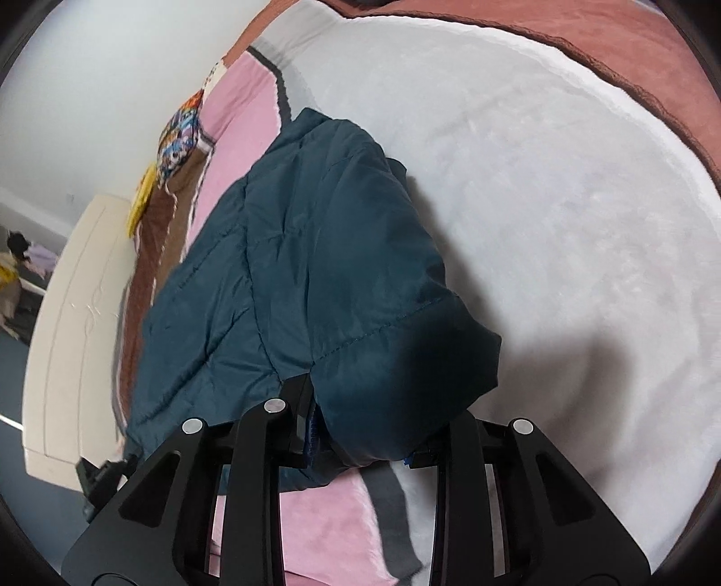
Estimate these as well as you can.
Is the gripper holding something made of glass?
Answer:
No, it's holding fabric.
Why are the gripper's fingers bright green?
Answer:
The gripper's fingers are actually black, not bright green.
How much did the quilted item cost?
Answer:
The photo can't show what the quilted item cost.
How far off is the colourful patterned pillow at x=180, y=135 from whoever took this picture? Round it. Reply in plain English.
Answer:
90 cm or so.
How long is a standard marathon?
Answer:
About 42.2 kilometres.
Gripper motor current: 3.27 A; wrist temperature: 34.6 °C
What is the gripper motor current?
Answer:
3.27 A
